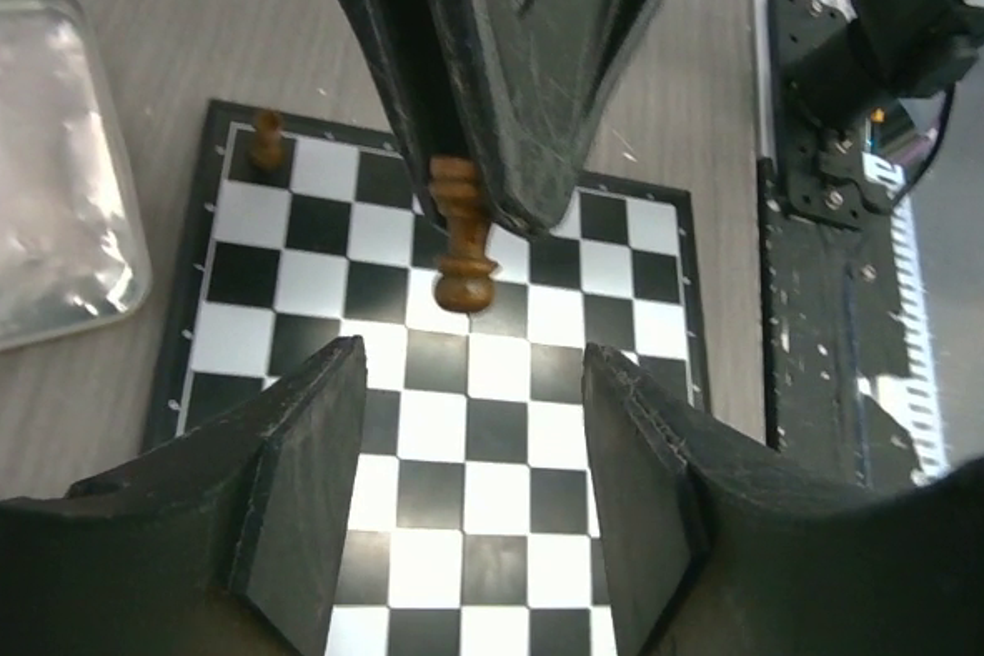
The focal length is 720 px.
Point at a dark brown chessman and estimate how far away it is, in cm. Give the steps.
Pixel: (462, 283)
Edge pixels: (460, 159), (467, 312)
Apparent size = sqrt((467 - 460)^2 + (312 - 159)^2) = 153 px
True size: about 2.6 cm
Distance from the camera = focal length * true size / apparent size = 720 * 2.6 / 153 = 12.2 cm
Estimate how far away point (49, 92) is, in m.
0.354
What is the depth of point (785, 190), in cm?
49.0
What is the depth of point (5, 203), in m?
0.330
